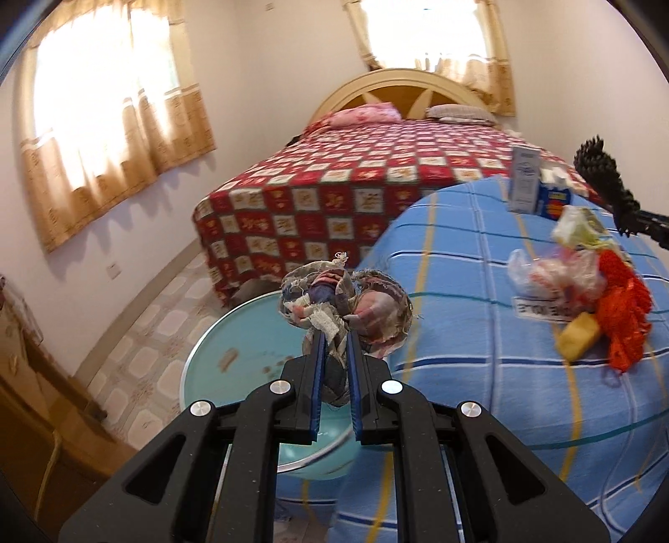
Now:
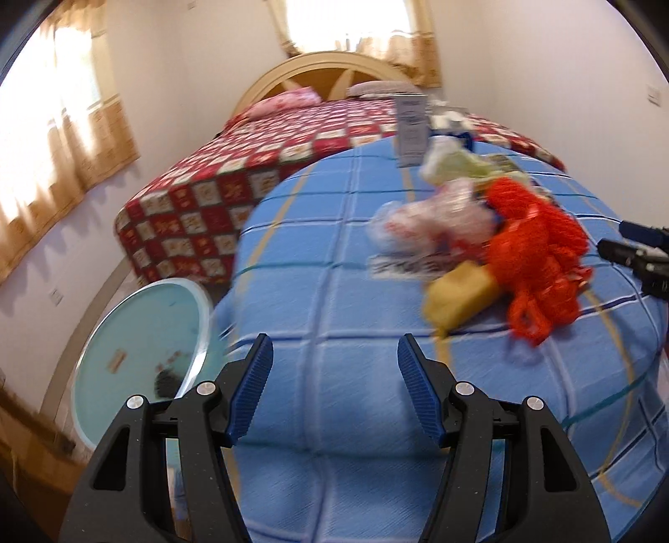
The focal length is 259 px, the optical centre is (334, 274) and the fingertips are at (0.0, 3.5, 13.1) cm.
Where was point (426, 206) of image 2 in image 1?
[560, 265]
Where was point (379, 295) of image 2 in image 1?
[528, 332]
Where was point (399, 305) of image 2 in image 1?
[541, 340]
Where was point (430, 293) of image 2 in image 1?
[564, 333]
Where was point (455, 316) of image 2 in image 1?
[578, 352]
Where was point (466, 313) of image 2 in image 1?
[583, 349]
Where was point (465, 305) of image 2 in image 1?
[585, 344]
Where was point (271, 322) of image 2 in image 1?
[455, 346]
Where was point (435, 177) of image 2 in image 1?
[568, 243]
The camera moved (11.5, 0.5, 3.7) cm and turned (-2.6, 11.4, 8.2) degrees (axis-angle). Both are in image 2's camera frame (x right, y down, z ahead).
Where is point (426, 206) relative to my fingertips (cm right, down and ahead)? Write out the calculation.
In image 1: (560, 265)
Lens distortion: too large to triangulate
Estimated depth: about 19.4 cm
Right of the camera: about 7.4 cm
Down from the camera: about -5.5 cm
From the fingertips = (right, down, depth) - fingertips = (7.4, -5.5, 19.4) - (0.0, 3.5, 13.1) = (7.4, -9.0, 6.3) cm
Is that point where the fingertips would close? no
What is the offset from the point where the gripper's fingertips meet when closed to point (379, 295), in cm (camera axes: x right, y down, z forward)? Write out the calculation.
In image 1: (528, 332)
Lens distortion: too large to triangulate
Estimated depth: about 18.9 cm
Right of the camera = (x - centre x) * depth / focal length = (379 - 334) * 18.9 / 259 = 3.3 cm
Down from the camera = (y - centre y) * depth / focal length = (295 - 274) * 18.9 / 259 = 1.5 cm
From the fingertips = (right, down, depth) - fingertips = (3.3, 1.5, 18.9) - (0.0, 3.5, 13.1) = (3.3, -2.0, 5.8) cm
Is that point where the fingertips would close? no
